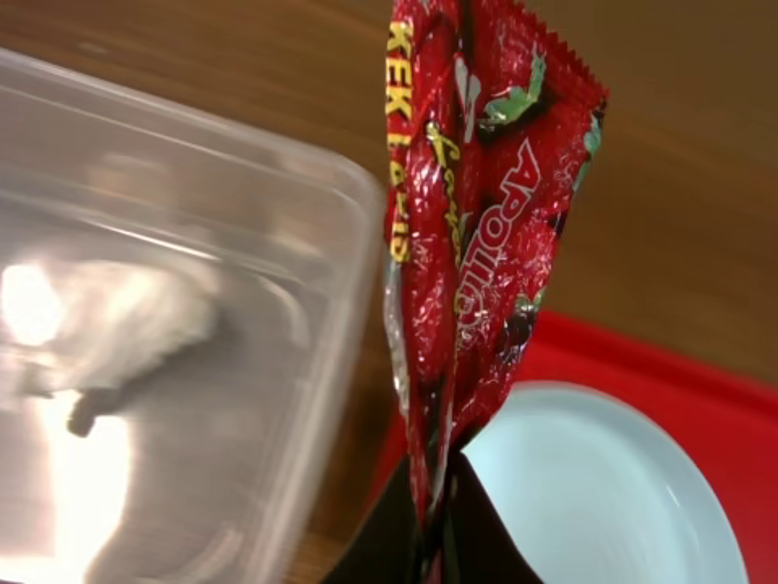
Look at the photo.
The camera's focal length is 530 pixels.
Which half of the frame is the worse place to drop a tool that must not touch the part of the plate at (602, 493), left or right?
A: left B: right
B
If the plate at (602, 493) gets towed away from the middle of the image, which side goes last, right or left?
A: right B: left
B
